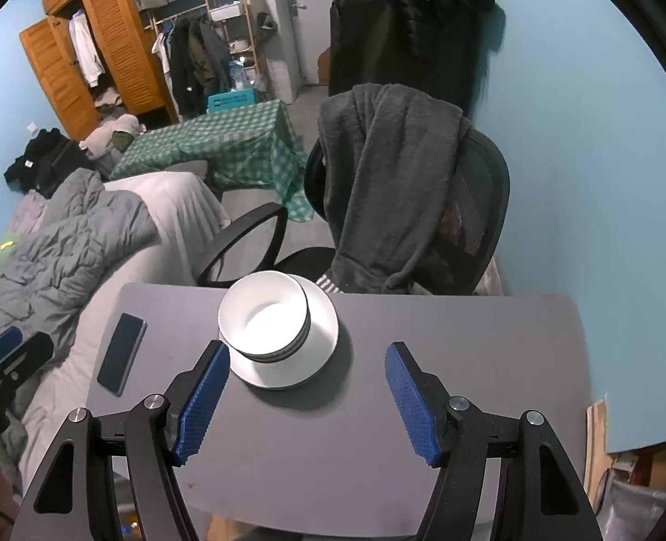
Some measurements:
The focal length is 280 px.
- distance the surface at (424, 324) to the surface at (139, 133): 85.7 in
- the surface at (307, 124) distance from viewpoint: 77.8 in
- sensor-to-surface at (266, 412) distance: 15.0 in
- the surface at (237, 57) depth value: 59.6 in
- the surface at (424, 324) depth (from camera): 17.4 in
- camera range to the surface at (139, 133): 60.7 in
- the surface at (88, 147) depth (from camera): 45.9 in
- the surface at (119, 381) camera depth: 15.6 in
